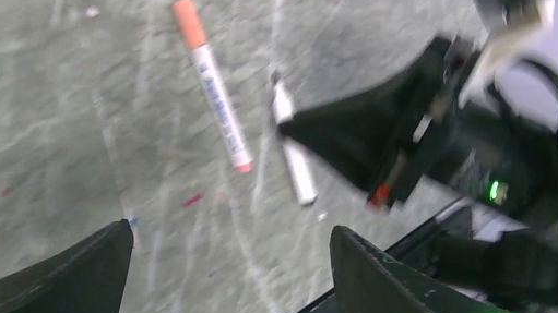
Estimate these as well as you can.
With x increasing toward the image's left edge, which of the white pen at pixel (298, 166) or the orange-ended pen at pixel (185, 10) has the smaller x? the white pen
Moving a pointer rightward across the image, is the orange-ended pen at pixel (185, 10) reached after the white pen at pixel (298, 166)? no
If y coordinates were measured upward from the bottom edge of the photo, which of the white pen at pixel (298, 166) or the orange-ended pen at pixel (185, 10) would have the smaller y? the white pen
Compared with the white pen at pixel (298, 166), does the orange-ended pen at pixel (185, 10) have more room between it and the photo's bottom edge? yes
